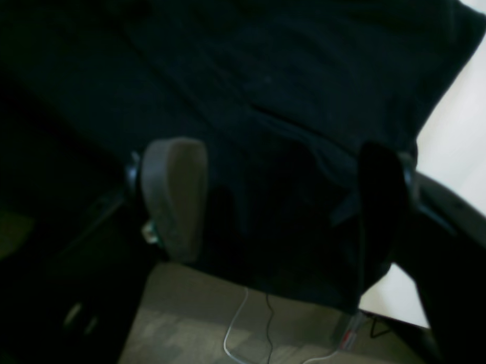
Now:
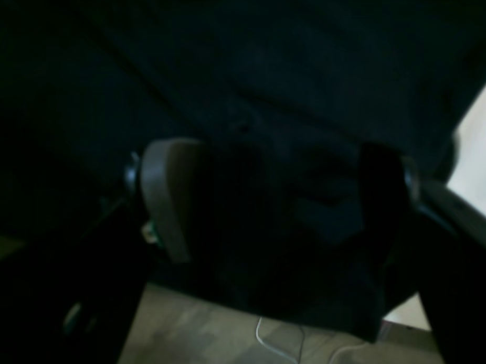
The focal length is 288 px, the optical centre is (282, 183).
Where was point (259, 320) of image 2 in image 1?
[228, 331]
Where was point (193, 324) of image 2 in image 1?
[158, 336]
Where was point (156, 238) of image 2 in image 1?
on the gripper
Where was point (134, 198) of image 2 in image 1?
on the gripper
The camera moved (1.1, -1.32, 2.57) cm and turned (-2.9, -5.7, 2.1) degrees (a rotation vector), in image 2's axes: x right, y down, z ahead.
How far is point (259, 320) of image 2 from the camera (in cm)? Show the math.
In image 1: (228, 331)
Lens distortion: small
Without the rotation = (228, 331) rotated by (2.9, 5.7, -2.1) degrees = (263, 313)
Parallax in y = 313 − 320 = -7 px, too small to triangulate
Estimated depth ≈ 103.7 cm
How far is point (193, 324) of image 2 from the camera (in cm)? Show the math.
In image 1: (158, 336)
Lens distortion: small
Without the rotation = (158, 336) rotated by (2.9, 5.7, -2.1) degrees = (198, 316)
Parallax in y = 316 − 324 = -8 px, too small to triangulate
Estimated depth ≈ 98.7 cm
